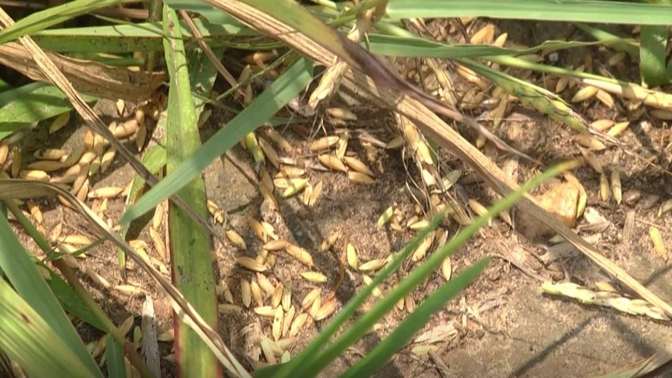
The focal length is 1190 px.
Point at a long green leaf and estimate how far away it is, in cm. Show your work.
Location: (179, 223)
Endpoints: (166, 5), (201, 374)
Size in the image = √((201 − 166)² + (374 − 5)²) = 371 px
Real size ≈ 9.7 cm
Depth = focal length × real size / size in the image = 1190 × 9.7 / 371 = 31.1 cm
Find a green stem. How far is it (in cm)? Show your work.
Location: (81, 290)
Endpoints: (8, 200), (151, 377)
Size in the image = √((151 − 8)² + (377 − 200)²) = 228 px
Real size ≈ 6.3 cm
Depth = focal length × real size / size in the image = 1190 × 6.3 / 228 = 32.9 cm
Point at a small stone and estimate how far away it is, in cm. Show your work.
Location: (554, 206)
Endpoints: (522, 232), (578, 190)
Size in the image = √((578 − 522)² + (232 − 190)²) = 70 px
Real size ≈ 2.1 cm
Depth = focal length × real size / size in the image = 1190 × 2.1 / 70 = 35.7 cm
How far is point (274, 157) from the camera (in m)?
0.354
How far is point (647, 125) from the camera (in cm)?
36.3
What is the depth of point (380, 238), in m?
0.353
